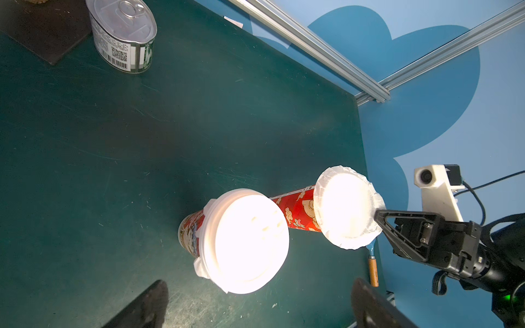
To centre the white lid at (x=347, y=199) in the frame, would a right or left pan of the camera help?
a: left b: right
b: right
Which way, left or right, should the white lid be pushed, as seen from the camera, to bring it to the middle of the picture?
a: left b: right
a: left
